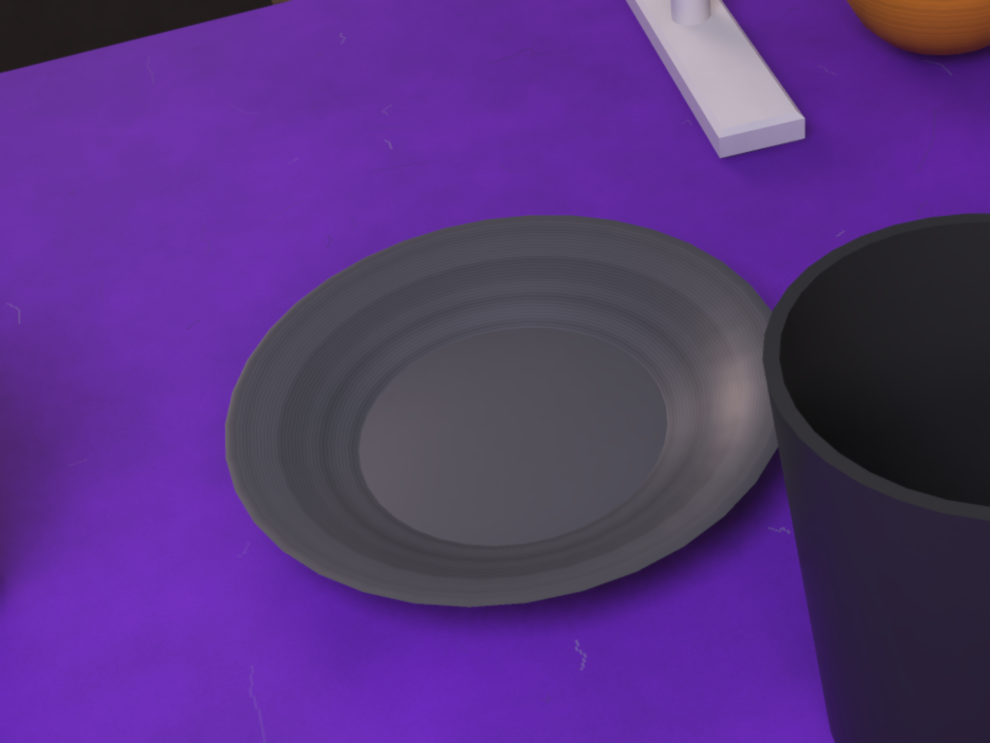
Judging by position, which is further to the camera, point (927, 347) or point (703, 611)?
point (703, 611)

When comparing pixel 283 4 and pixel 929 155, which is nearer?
pixel 929 155

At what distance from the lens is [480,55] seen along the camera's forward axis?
58.6 cm

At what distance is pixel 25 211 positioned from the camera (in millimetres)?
547

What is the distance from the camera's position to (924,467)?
328 mm

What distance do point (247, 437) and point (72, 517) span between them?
58 mm

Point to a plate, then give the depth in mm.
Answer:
[505, 411], 426 mm

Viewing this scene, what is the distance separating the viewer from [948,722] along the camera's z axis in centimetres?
28.6

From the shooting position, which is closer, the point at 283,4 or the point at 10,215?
the point at 10,215

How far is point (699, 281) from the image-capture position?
0.435m

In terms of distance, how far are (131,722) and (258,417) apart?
92mm

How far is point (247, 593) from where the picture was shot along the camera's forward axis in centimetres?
39.3

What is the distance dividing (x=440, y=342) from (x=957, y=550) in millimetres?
229

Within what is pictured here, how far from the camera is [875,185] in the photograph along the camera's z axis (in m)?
0.488

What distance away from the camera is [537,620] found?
1.224ft

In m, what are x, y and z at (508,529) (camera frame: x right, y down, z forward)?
(0.003, 0.041, 0.392)

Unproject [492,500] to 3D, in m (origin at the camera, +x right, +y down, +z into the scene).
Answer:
(-0.001, 0.034, 0.400)
